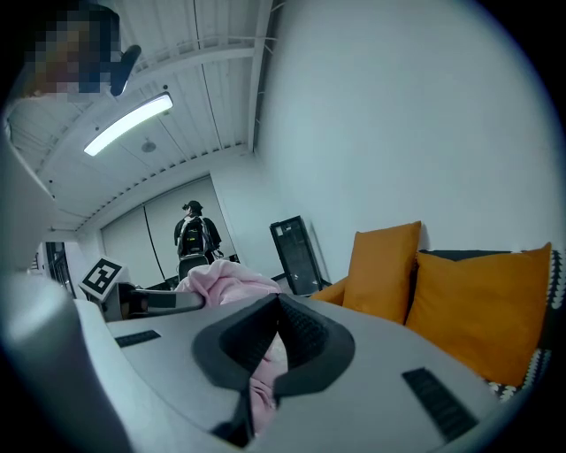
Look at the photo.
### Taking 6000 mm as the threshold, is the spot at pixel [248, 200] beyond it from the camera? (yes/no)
no

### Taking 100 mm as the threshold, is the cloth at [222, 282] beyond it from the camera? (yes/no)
yes

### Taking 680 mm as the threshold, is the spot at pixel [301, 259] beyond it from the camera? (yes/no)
yes

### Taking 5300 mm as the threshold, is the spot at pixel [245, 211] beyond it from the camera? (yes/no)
no

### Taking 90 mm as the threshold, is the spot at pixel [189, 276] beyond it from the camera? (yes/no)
yes

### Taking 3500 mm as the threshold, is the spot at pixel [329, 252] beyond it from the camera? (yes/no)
no

